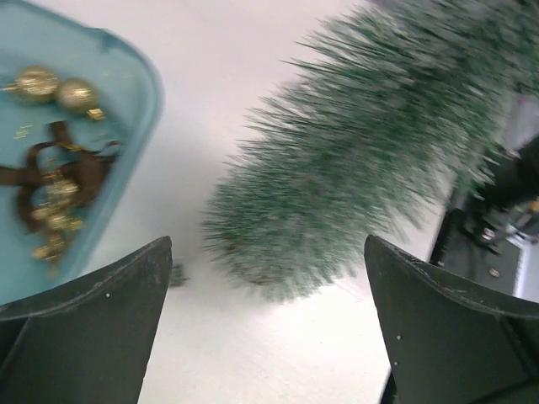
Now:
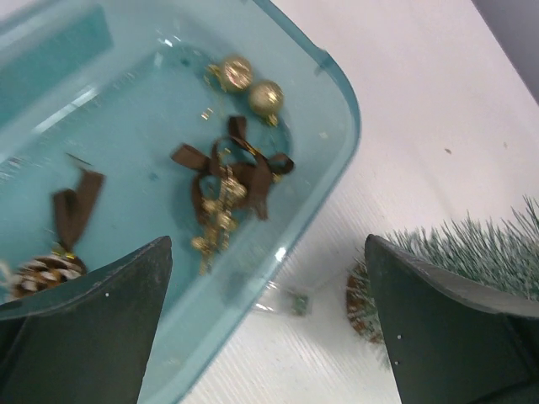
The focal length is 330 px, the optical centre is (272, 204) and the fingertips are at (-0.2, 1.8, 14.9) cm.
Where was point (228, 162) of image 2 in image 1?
[56, 168]
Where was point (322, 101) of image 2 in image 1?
[123, 76]
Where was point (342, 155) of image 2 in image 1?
[149, 111]
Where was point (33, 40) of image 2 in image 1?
out of view
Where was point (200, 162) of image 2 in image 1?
[14, 177]
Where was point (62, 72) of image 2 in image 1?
out of view
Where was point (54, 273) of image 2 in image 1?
out of view
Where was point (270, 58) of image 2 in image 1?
[61, 56]
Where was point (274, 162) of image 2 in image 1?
[105, 152]
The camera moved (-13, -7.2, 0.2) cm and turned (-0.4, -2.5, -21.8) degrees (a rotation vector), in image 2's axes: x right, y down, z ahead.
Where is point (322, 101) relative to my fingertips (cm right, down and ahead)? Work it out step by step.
Match in image 1: (123, 76)
Lens distortion: small
Without the rotation = (123, 76) rotated by (0.4, 2.5, 21.8) degrees = (197, 32)
Disparity in x = 197 − 322 = -125 px
Pixels from centre = 197 − 272 = -75 px
Depth = (focal length × move right − pixels from centre × move ahead) / disparity = (330 × (-13) − (-75) × 0.2) / (-125) = (-4290 − (-15)) / (-125) = -4275 / (-125) = 34.2 cm
Right of the camera ≈ 5.3 cm
Down from the camera ≈ -10.8 cm
Offset = (right, down, depth) − fingertips = (5.3, -10.8, 34.2) − (-0.2, 1.8, 14.9) = (5.5, -12.6, 19.3) cm
Between the fingers? no
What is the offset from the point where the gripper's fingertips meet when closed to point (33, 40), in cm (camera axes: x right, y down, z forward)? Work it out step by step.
Match in image 1: out of view, so can't triangulate
Depth by eye ≈ 23.2 cm
Right of the camera ≈ -17.0 cm
Down from the camera ≈ -11.7 cm
Offset = (right, down, depth) − fingertips = (-17.0, -11.7, 23.2) − (-0.2, 1.8, 14.9) = (-16.8, -13.5, 8.3) cm
Between the fingers? no
